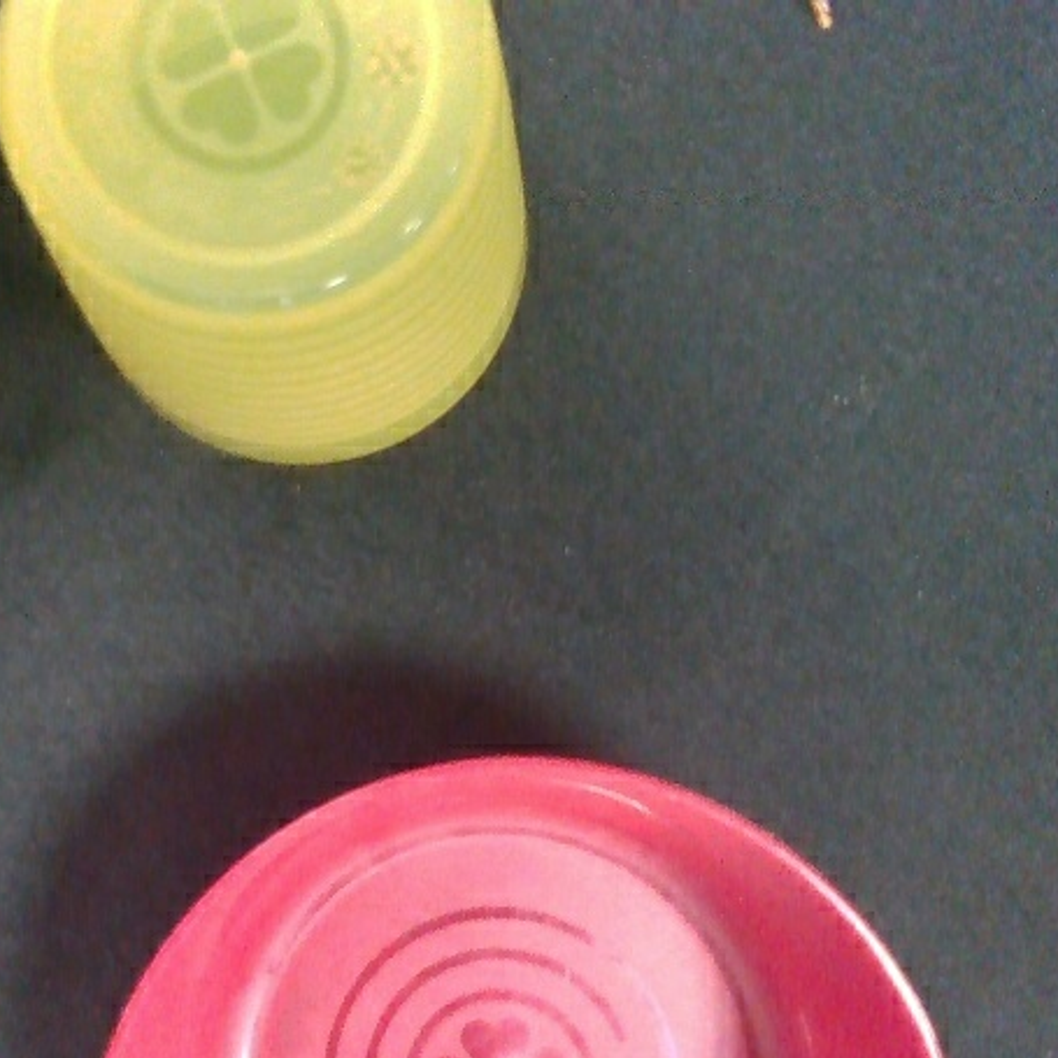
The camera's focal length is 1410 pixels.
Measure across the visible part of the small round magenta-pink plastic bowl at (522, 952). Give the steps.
True span ≈ 9.2 cm
Edge pixels: (170, 937), (875, 937)
Span in pixels = 875 − 170 = 705 px
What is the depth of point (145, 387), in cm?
20.7
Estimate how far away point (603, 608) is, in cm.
23.4
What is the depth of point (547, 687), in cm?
23.4
